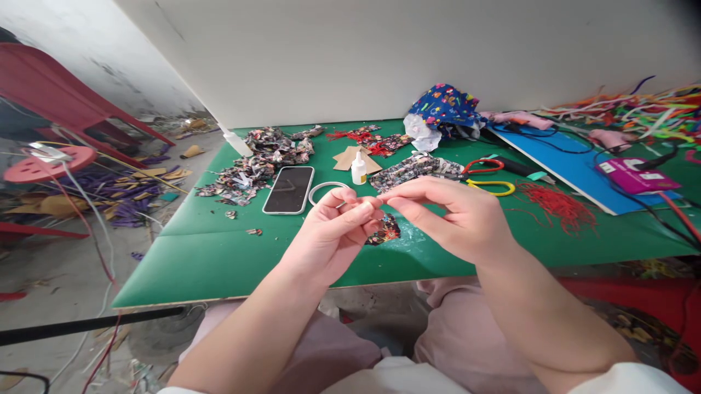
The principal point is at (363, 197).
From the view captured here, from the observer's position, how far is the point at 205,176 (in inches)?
15.32

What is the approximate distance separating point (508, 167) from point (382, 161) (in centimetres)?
29.2

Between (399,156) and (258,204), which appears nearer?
(258,204)

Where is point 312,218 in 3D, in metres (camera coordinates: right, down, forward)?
(-0.048, 0.026, 0.161)

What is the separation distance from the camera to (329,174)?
1.279ft

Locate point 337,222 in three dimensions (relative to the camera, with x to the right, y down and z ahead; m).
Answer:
(-0.021, 0.026, 0.136)

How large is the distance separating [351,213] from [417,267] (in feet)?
0.643

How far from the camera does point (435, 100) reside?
0.412m

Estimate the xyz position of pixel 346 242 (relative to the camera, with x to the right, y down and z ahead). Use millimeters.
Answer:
(-16, 58, 167)

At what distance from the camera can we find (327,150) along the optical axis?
44.9cm

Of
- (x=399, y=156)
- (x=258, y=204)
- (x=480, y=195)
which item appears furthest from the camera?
(x=399, y=156)

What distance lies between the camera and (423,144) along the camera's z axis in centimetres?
45.0

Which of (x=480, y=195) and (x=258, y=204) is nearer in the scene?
(x=480, y=195)

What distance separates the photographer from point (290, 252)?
0.141 m

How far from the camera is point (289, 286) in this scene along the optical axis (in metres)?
0.138

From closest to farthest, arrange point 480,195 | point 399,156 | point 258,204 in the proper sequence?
point 480,195 < point 258,204 < point 399,156

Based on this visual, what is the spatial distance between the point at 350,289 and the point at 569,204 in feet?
2.842

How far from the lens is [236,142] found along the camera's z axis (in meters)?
0.394

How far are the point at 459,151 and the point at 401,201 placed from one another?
41.8 centimetres

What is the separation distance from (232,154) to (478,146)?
0.643 m

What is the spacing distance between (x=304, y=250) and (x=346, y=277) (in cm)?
15.5

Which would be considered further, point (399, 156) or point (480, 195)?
point (399, 156)

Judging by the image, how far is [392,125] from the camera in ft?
1.725
